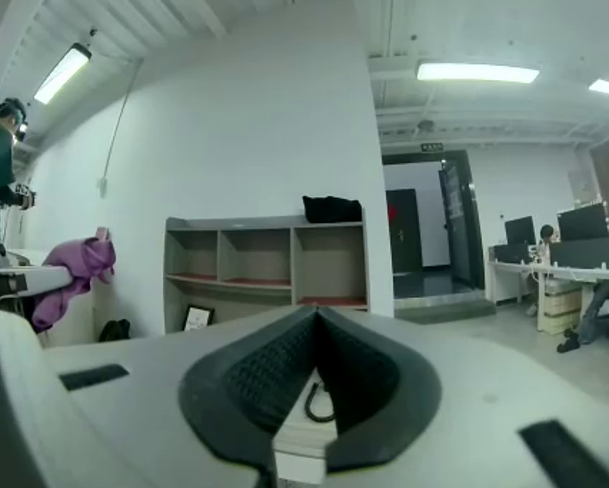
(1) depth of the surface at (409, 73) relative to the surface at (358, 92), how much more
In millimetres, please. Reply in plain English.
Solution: With the surface at (358, 92) set to zero depth, the surface at (409, 73) sits at 603 mm.
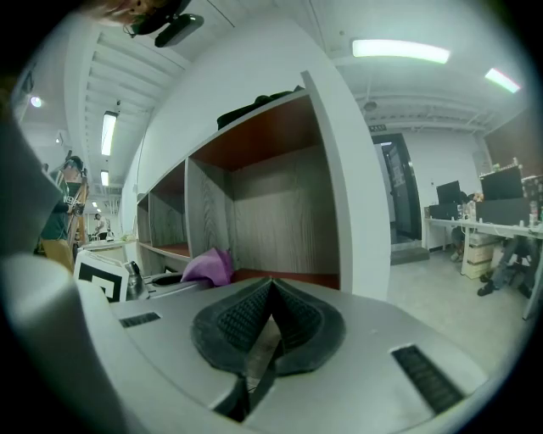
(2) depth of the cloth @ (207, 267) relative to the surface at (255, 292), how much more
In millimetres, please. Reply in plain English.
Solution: With the surface at (255, 292) set to zero depth, the cloth @ (207, 267) sits at 98 mm.
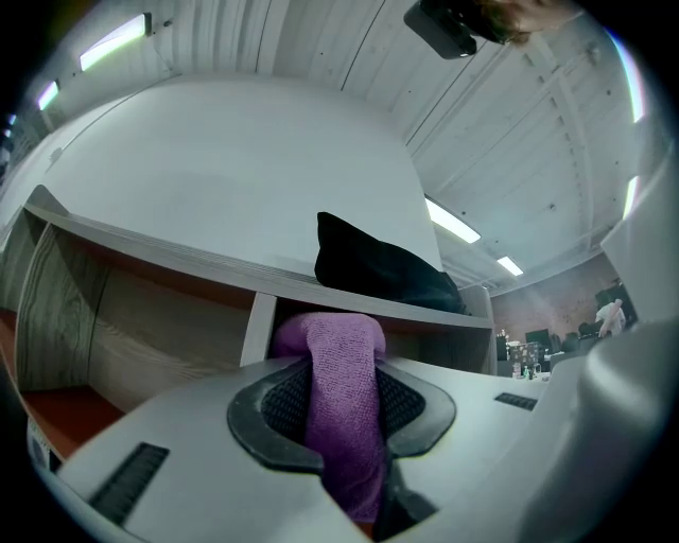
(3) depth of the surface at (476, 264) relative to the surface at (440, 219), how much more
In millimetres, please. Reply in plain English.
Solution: With the surface at (440, 219) set to zero depth, the surface at (476, 264) sits at 1352 mm.
